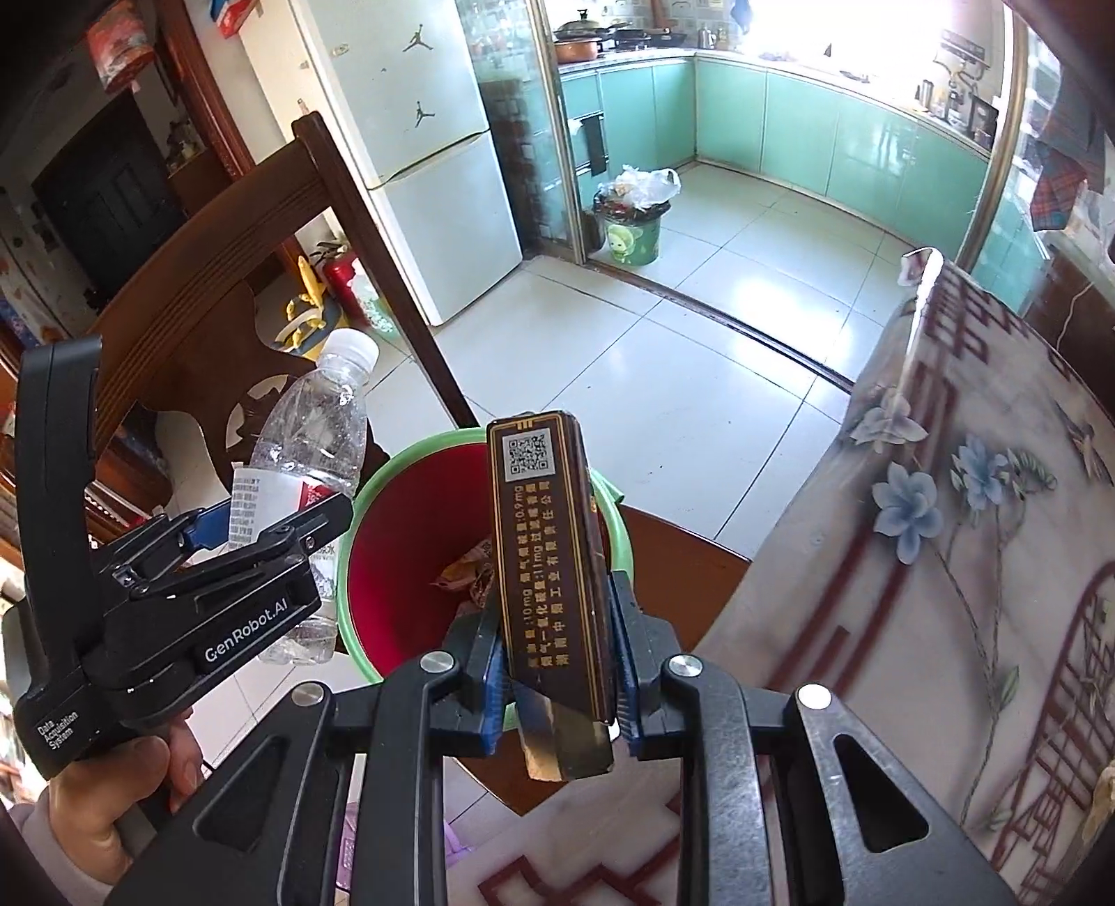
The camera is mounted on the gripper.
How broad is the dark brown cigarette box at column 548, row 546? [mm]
24 millimetres.
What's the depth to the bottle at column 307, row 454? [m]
0.167 metres.
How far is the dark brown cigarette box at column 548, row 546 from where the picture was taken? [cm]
9.2 centimetres.
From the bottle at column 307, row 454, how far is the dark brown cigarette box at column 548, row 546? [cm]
13.4 centimetres.
